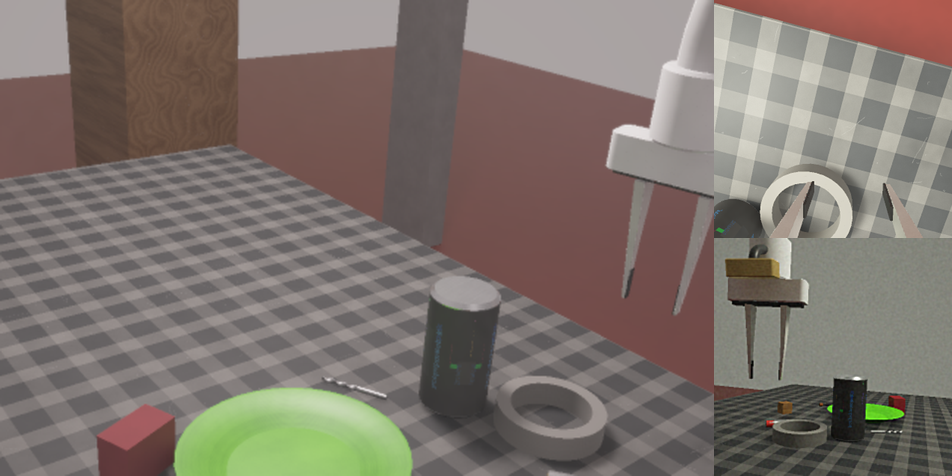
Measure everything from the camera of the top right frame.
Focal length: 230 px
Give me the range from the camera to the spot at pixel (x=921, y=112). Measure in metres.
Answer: 0.253
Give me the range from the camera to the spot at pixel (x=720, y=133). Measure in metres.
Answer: 0.276
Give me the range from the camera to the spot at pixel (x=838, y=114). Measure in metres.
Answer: 0.261
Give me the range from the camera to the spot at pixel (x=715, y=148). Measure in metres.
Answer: 0.279
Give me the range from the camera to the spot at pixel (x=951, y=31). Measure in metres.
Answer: 0.902
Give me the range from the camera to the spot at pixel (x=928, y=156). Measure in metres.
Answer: 0.261
